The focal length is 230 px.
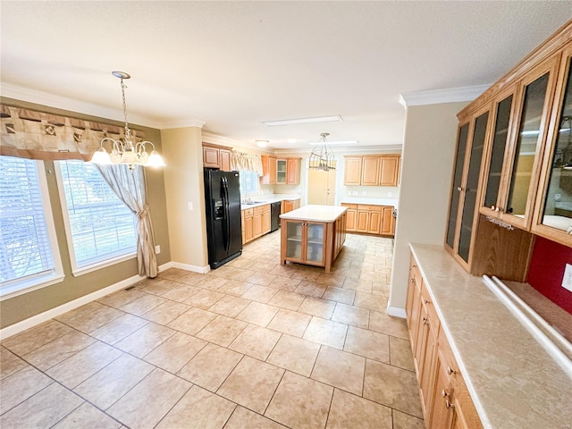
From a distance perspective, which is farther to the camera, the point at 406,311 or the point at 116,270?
the point at 116,270

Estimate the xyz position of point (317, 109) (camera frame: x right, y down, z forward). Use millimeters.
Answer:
(398, -1318, 2902)

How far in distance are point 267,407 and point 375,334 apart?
4.28 ft

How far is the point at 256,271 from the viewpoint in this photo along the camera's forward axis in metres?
3.94

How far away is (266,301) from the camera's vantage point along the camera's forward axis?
2992mm

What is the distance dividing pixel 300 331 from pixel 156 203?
9.76ft

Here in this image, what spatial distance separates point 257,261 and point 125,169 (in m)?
2.55

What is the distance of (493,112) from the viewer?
1.57m

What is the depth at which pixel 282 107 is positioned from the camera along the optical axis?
112 inches

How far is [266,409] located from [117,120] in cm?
372

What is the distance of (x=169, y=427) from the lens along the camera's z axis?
150 cm

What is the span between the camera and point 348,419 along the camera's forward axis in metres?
1.55

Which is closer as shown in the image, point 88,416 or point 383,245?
point 88,416

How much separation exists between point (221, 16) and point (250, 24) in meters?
0.16

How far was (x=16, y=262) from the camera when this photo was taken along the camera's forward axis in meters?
2.37

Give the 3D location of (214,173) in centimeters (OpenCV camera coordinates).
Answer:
(-119, -68, 387)

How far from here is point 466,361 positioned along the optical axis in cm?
96

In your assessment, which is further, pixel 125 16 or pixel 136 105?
pixel 136 105

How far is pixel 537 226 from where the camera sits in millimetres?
1075

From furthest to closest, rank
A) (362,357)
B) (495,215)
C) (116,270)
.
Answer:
(116,270) > (362,357) > (495,215)

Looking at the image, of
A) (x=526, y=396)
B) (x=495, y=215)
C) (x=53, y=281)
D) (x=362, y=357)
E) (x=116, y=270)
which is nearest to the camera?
(x=526, y=396)

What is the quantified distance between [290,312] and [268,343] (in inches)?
22.1

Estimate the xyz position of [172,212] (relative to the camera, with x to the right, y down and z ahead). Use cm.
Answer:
(-192, -4, 393)
